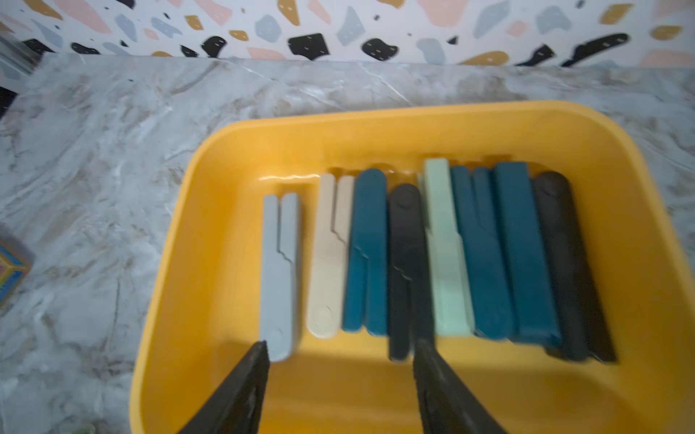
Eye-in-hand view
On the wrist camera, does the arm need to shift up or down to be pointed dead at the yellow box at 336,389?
Down.
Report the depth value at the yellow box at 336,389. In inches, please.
8.2 inches.
